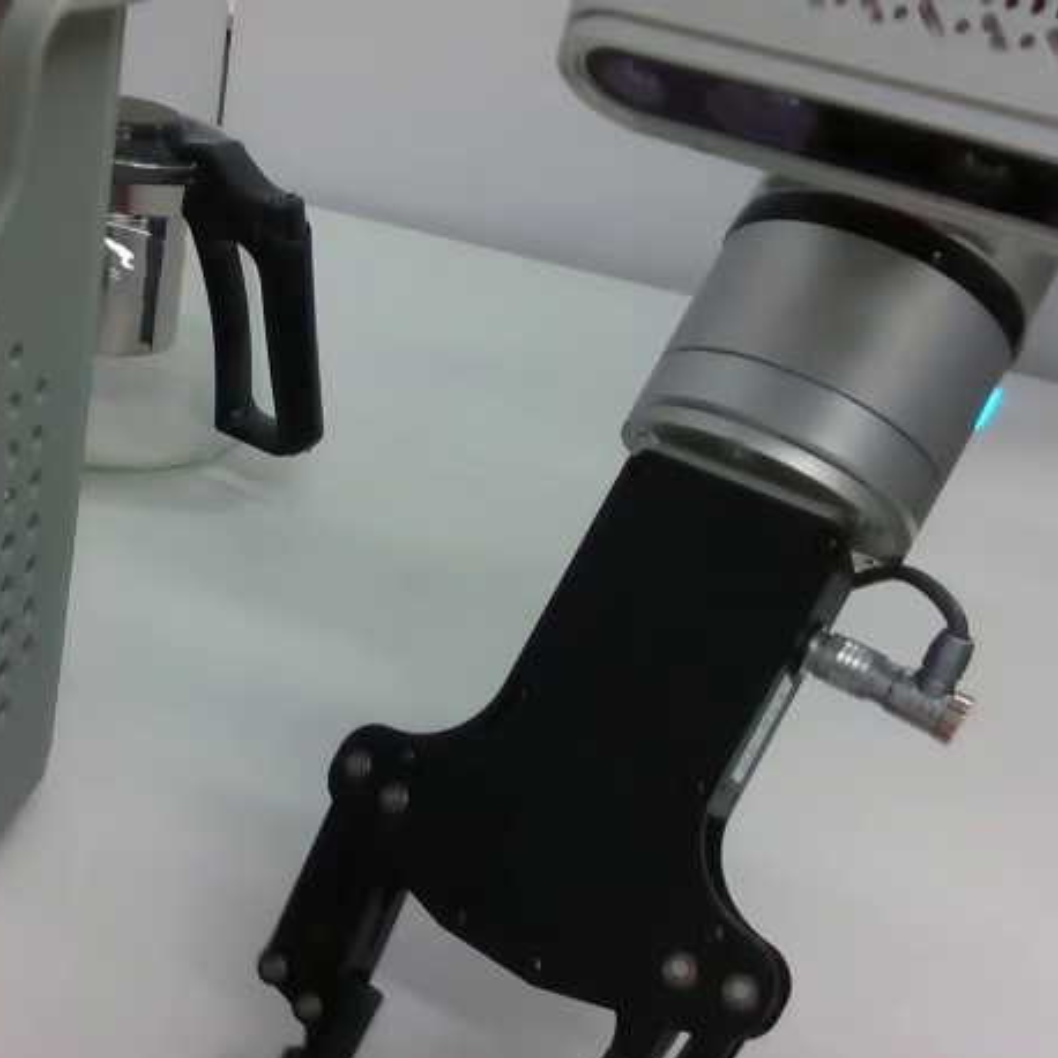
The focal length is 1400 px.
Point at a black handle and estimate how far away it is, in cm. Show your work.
Pixel: (236, 209)
Edge pixels: (235, 142), (282, 455)
Size in the image = sqrt((282 - 235)^2 + (455 - 142)^2) = 317 px
Physical size ≈ 10.9 cm
Distance from the camera = focal length * physical size / size in the image = 1400 * 10.9 / 317 = 48.1 cm
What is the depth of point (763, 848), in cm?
37.8
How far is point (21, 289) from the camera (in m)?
0.259
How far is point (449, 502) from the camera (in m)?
0.537
